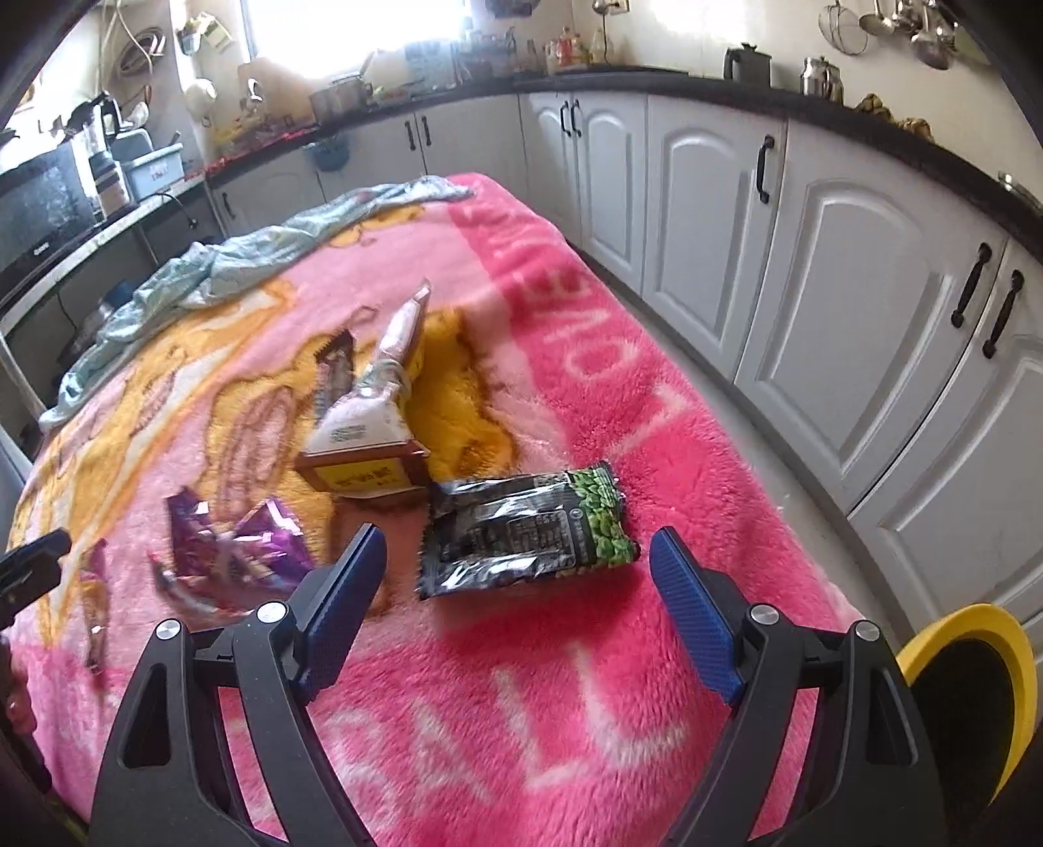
- Using only one horizontal arrow key, which one, right or left, walks a crosshair from the black-and-green packet located at column 527, row 527 onto the crumpled purple wrapper?
= left
- Suppose a light puff of air blows the black-and-green packet located at column 527, row 527 slightly toward the camera's right. Do the black-and-green packet located at column 527, row 527 and the crumpled purple wrapper end up closer together or further apart?
= further apart
